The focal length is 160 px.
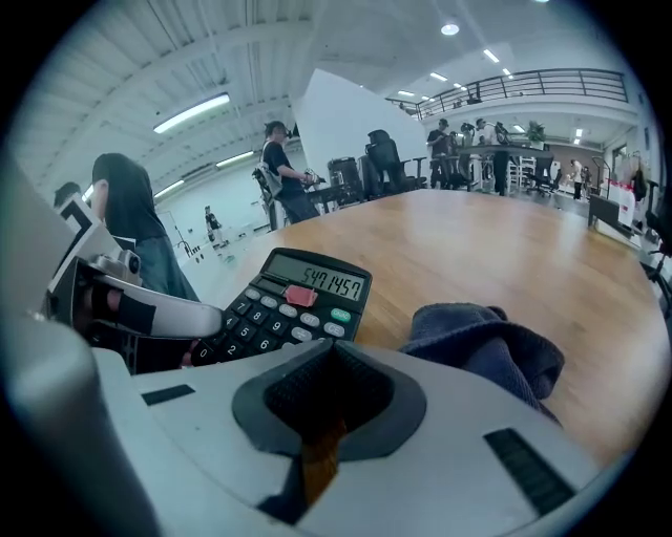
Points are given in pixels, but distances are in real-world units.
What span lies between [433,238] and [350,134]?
3817 millimetres

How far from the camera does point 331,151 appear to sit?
2.83 meters

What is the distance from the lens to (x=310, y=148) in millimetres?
2612

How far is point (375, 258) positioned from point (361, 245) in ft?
0.21

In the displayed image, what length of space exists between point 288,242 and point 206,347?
0.38 metres

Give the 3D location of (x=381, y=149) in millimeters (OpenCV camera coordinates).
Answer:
(541, -1389, 1615)

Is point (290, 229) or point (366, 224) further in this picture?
point (290, 229)

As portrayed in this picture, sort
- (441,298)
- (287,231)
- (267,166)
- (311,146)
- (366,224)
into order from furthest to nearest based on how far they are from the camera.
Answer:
(311,146) → (267,166) → (287,231) → (366,224) → (441,298)

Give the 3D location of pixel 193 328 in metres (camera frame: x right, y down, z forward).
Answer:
(-0.102, 0.046, 0.085)

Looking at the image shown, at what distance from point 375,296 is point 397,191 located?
2.10m

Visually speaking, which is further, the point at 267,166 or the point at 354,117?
the point at 354,117

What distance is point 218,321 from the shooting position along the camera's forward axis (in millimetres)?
101

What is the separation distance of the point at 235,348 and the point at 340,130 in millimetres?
3931

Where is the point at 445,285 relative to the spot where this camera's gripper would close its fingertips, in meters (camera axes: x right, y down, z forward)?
(0.135, -0.029, 0.057)

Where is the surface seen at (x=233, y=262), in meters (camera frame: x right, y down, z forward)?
(-2.234, -0.049, 3.087)

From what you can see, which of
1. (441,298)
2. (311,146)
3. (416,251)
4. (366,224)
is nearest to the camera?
(441,298)

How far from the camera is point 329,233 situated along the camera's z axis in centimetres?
43.6

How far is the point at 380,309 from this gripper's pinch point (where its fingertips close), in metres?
0.08

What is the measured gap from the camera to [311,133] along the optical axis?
2.51 meters

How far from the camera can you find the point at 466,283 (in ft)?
0.51

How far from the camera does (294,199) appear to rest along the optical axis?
161.6 cm

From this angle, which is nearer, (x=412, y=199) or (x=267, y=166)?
(x=412, y=199)

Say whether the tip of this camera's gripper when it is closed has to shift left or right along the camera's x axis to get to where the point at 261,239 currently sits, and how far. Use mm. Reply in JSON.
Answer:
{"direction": "left", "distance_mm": 292}

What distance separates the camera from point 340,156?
2959 millimetres

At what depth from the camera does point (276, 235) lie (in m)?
0.58

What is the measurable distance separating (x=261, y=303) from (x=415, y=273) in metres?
0.19
